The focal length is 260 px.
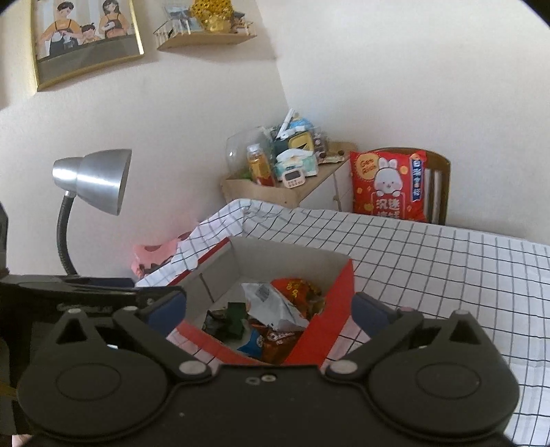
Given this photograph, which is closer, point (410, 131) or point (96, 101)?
point (96, 101)

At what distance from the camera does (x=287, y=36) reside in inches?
40.84

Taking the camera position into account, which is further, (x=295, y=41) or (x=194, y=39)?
(x=295, y=41)

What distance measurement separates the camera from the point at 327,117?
3.911 feet

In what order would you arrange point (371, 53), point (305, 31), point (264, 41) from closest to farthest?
point (371, 53), point (305, 31), point (264, 41)

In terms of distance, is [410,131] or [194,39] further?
[410,131]

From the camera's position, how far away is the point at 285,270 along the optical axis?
0.498 meters

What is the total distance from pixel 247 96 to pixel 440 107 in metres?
0.880

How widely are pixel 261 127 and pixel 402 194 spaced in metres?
0.674

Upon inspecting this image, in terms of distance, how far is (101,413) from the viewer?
34 mm

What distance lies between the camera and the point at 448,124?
84.7 cm

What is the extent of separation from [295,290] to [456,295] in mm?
304

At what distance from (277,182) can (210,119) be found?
0.369 metres

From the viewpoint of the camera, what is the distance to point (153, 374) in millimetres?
50

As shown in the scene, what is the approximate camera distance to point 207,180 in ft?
3.145

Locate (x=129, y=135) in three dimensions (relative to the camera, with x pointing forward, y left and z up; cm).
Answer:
(69.1, 45.3, 31.9)

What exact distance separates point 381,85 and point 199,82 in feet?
2.612

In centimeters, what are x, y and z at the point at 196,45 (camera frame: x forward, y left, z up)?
(79.3, 29.5, 76.0)

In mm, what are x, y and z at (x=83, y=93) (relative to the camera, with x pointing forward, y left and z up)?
(533, 572, 432)

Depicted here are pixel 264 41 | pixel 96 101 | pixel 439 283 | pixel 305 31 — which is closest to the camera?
pixel 439 283

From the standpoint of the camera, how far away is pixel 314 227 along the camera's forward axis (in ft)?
2.304

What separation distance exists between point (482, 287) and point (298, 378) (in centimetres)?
50.1

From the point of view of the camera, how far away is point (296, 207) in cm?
82.2
